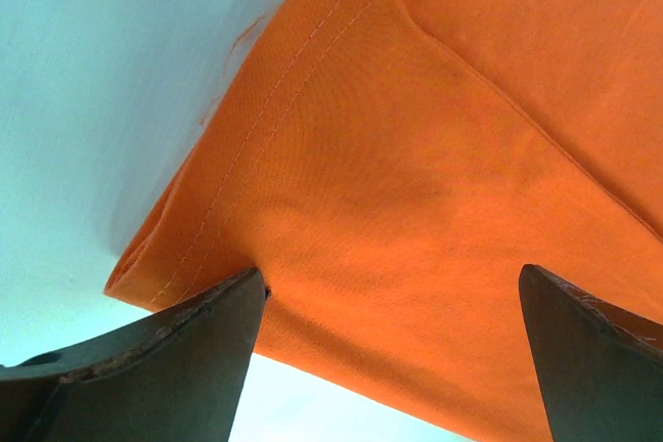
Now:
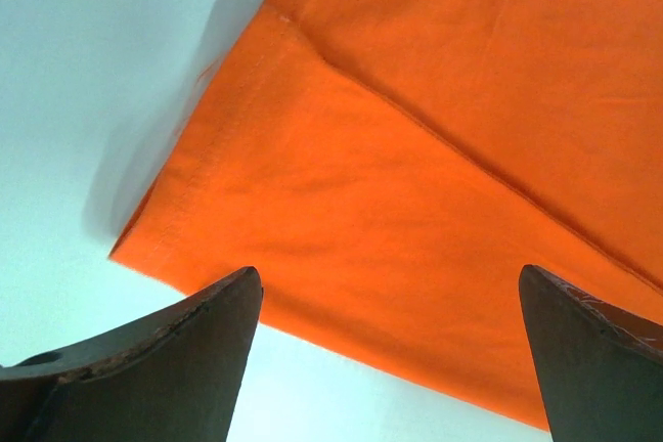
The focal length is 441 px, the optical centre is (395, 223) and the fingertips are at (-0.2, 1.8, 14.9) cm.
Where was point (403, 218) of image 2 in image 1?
[491, 244]
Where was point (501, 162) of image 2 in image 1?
[622, 177]
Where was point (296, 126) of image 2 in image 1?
[367, 116]
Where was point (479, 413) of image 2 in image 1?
out of view
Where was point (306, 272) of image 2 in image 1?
[362, 309]
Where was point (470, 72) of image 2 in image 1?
[602, 53]
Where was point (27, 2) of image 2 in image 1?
out of view
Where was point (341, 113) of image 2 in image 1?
[429, 100]
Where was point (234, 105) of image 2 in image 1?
[284, 83]
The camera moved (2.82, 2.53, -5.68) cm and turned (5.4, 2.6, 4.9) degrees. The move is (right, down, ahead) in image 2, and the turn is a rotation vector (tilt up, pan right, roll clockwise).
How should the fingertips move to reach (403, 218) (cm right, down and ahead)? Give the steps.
In image 1: (491, 244)
Lens distortion: small
Without the rotation = (491, 244) rotated by (-5.4, -2.6, -4.9) degrees = (474, 278)
Shift in x = 474 − 403 = 71 px
Pixels from centre = 474 − 395 = 79 px
Depth = (focal length × move right − pixels from centre × move ahead) ÷ shift = (441 × 2.82 − 79 × (-5.68)) ÷ 71 = (1243.62 − (-448.72)) ÷ 71 = 1692.34 ÷ 71 = 23.8 cm
Right of the camera = (x − centre x) × depth ÷ focal length = (403 − 395) × 23.8 ÷ 441 = 0.4 cm
Down from the camera = (y − centre y) × depth ÷ focal length = (218 − 223) × 23.8 ÷ 441 = -0.3 cm
Offset = (right, down, depth) − fingertips = (0.4, -0.3, 23.8) − (-0.2, 1.8, 14.9) = (0.6, -2.1, 8.9) cm
If I closed now, would that point be between the fingertips? no
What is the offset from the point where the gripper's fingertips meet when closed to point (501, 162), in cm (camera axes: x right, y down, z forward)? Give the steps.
In image 1: (622, 177)
Lens distortion: small
Without the rotation = (622, 177) rotated by (-5.4, -2.6, -4.9) degrees = (593, 201)
Shift in x = 593 − 501 = 92 px
Pixels from centre = 593 − 395 = 198 px
Depth = (focal length × move right − pixels from centre × move ahead) ÷ shift = (441 × 2.82 − 198 × (-5.68)) ÷ 92 = (1243.62 − (-1124.64)) ÷ 92 = 2368.26 ÷ 92 = 25.7 cm
Right of the camera = (x − centre x) × depth ÷ focal length = (501 − 395) × 25.7 ÷ 441 = 6.2 cm
Down from the camera = (y − centre y) × depth ÷ focal length = (162 − 223) × 25.7 ÷ 441 = -3.6 cm
Offset = (right, down, depth) − fingertips = (6.2, -3.6, 25.7) − (-0.2, 1.8, 14.9) = (6.4, -5.4, 10.8) cm
If I closed now, would that point be between the fingertips? no
